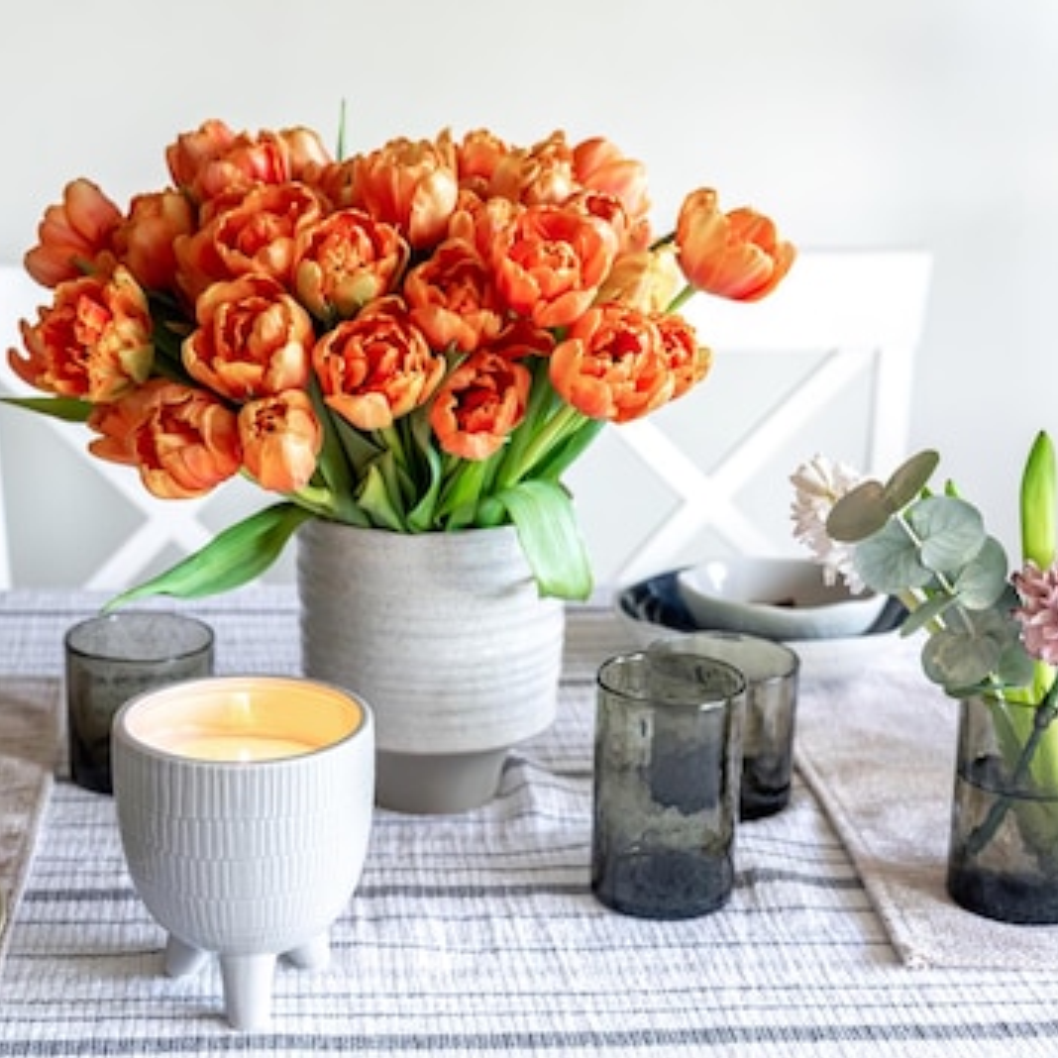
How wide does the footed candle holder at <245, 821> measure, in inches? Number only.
4.6
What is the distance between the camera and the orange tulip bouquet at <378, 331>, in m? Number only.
1.553
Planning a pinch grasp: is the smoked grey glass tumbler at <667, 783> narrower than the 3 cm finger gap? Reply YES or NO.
NO
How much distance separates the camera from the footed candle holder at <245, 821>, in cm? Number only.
146.9
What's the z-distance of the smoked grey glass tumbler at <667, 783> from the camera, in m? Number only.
1.604
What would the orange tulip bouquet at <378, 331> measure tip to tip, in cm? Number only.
38.1
